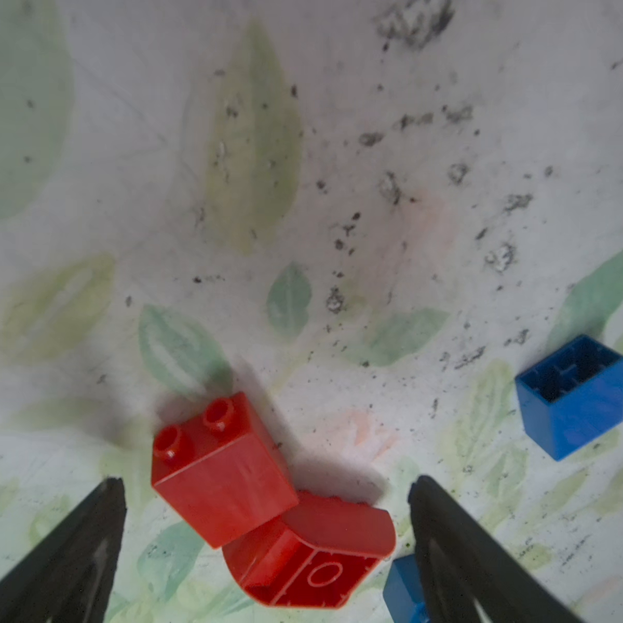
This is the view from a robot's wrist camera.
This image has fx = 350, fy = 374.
Of the red lego seen at x=217, y=468 and the blue lego seen at x=404, y=591, the object located closer to the end-effector's fingertips is the red lego.
The blue lego seen at x=404, y=591 is the target; the vertical direction the larger blue brick seen at x=573, y=388 needs to travel in the image is down.
Horizontal move in the image needed to bring the red lego seen at x=217, y=468 to the larger blue brick seen at x=573, y=388: right.
